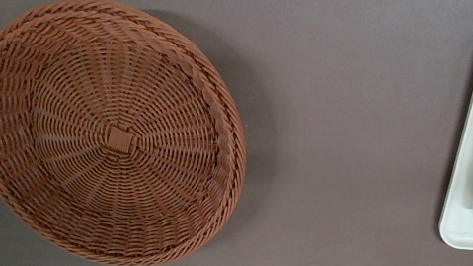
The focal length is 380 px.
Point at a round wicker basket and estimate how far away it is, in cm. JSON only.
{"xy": [109, 135], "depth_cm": 43.6}
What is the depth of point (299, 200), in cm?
47.6
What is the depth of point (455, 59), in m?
0.405
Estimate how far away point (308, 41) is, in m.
0.404
